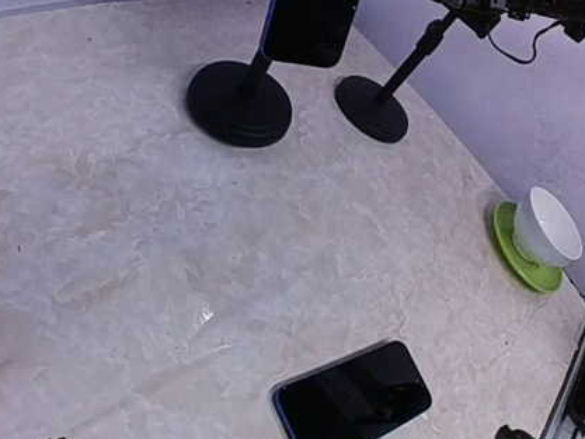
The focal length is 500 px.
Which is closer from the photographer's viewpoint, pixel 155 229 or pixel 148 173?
pixel 155 229

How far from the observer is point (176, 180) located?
430mm

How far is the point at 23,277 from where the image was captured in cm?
31.3

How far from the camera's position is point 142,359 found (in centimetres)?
32.6

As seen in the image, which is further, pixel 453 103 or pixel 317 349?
pixel 453 103

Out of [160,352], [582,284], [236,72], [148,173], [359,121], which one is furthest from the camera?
[582,284]

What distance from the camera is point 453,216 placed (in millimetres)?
618

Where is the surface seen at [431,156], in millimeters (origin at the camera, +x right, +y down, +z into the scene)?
(195, -89, 677)

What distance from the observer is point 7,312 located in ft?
0.965

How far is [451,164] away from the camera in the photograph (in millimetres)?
692

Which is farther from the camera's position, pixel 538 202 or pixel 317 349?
pixel 538 202

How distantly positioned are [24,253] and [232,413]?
7.48 inches

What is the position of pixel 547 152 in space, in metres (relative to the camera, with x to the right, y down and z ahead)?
(0.420, -0.111, 0.738)

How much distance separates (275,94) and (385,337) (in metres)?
0.282

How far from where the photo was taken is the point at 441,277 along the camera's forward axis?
1.760 ft

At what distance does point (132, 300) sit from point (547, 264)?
53.7 centimetres

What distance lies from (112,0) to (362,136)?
14.01 inches

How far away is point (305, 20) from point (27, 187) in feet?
0.832

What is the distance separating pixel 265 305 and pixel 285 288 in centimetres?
2.7

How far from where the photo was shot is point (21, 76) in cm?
40.6

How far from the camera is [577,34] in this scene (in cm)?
37.2

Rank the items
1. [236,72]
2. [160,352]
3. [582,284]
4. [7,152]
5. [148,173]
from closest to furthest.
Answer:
[160,352] < [7,152] < [148,173] < [236,72] < [582,284]

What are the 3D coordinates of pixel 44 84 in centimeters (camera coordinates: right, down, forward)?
(-23.2, -12.7, 41.4)
